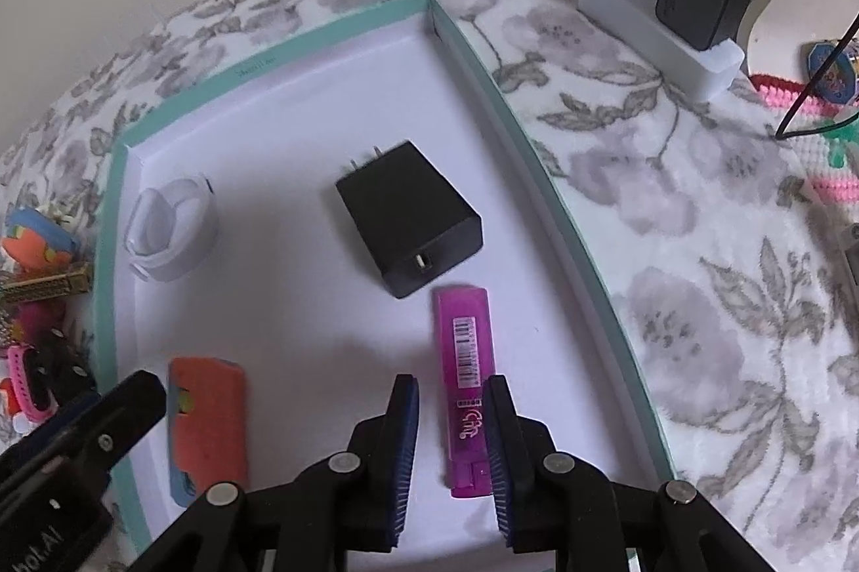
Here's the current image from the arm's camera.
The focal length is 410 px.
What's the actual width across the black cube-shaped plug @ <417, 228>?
about 4.0 centimeters
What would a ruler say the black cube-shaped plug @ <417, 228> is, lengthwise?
about 5.6 centimeters
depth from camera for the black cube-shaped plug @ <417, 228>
about 14.7 centimeters
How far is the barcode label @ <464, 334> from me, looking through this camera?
about 15.1 centimeters
